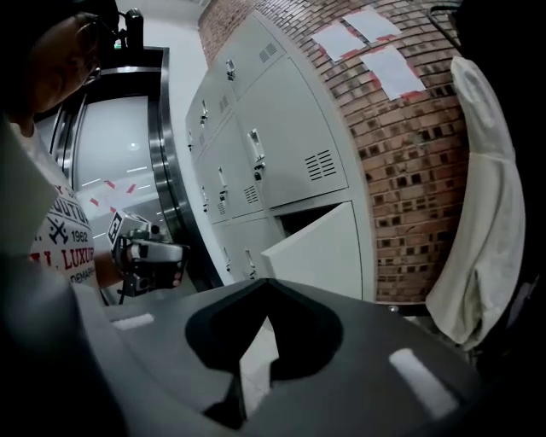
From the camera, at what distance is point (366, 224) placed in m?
0.269

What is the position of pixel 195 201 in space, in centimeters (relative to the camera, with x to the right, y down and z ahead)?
(-55.1, -10.4, 83.4)

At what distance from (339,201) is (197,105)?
0.991 metres

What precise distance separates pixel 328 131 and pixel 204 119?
0.710 metres

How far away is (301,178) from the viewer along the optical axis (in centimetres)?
34.3

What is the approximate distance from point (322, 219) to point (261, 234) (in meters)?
0.356

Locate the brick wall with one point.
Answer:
(409, 162)

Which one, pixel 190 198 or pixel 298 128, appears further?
pixel 190 198

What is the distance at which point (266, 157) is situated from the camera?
0.396m

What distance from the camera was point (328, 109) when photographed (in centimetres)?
24.2

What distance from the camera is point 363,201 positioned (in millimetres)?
262

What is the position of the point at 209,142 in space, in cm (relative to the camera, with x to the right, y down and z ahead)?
(-34.7, -40.0, 60.4)

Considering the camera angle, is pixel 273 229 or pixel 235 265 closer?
pixel 273 229

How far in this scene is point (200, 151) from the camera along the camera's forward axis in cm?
69.3

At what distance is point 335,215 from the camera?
22.4 centimetres

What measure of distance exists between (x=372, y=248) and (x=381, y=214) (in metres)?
0.431

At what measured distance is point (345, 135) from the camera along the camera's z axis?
0.796 ft
